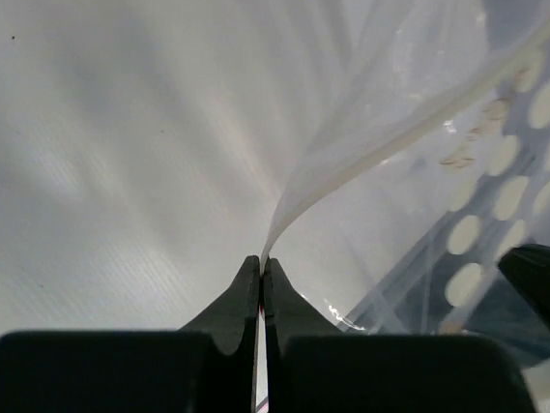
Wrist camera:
### Tell me the distance from the camera to the zipper at pixel <374, 160>. (Unit: mm)
The depth is 401 mm.

### what depth is the zip-top bag at pixel <500, 145> at
(Unit: mm)
About 516 mm.

### From where the camera is, is the point at <47, 120> the more distant one compared to the point at <316, 156>? (Y/N)
N

### From this vantage point, how far off is the point at <526, 333>? (Unit: mm)
Approximately 377 mm.

### Could you estimate how far the point at <370, 170> is from the camera? (Unit: mm)
The point at <370, 170> sits about 401 mm away.

